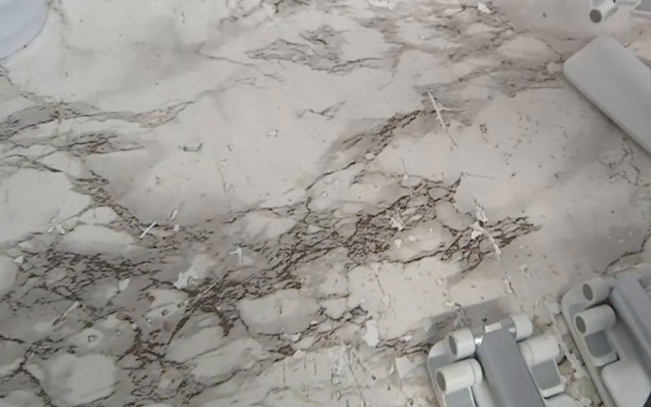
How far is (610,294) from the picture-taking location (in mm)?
308

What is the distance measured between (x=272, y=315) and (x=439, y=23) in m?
0.25

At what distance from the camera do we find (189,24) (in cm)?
40.2

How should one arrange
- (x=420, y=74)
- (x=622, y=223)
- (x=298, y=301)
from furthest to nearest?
(x=420, y=74) > (x=622, y=223) > (x=298, y=301)

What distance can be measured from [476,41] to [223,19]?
18.7 cm

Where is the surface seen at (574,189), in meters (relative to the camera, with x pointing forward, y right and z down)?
(0.363, 0.168, -0.009)

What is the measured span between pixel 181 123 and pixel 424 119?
0.512ft

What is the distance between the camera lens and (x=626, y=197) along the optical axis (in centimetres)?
36.3

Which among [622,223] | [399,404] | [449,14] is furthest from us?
[449,14]

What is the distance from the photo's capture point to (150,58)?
385 millimetres

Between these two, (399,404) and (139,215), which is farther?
(139,215)

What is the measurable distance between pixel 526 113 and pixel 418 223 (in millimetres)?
123

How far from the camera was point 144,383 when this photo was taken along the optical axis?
0.29m

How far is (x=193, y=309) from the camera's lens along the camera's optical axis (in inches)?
12.16

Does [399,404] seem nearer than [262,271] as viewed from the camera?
Yes

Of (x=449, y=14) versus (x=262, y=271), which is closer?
(x=262, y=271)

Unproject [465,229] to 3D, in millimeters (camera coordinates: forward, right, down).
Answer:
(342, 87, 15)

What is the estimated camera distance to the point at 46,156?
0.34 meters

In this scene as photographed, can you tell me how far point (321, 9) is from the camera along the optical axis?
0.42 m

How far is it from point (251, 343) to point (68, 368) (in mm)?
84

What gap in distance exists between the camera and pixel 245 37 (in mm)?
402

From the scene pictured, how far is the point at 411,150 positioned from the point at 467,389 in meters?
0.15

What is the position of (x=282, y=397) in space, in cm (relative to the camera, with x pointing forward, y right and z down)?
(29.1, -1.9, 8.8)
